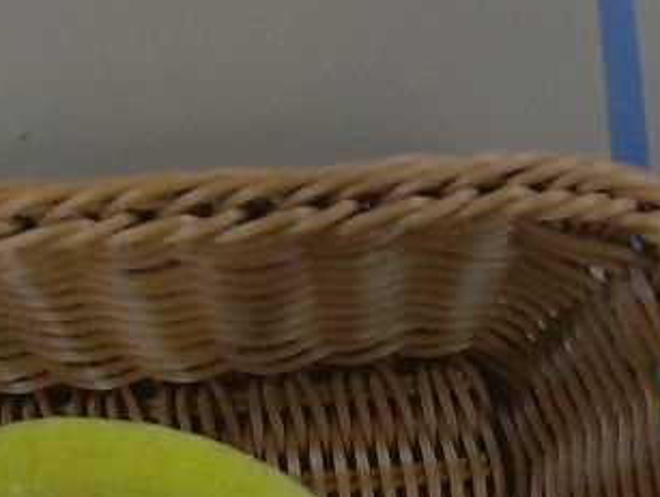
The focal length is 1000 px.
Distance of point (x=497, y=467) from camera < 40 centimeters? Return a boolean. true
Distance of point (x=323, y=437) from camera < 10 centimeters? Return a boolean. false
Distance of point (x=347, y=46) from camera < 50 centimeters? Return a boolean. true
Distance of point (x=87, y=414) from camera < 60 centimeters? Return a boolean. true
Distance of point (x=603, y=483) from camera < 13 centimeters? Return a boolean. false
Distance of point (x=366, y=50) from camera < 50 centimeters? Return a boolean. true
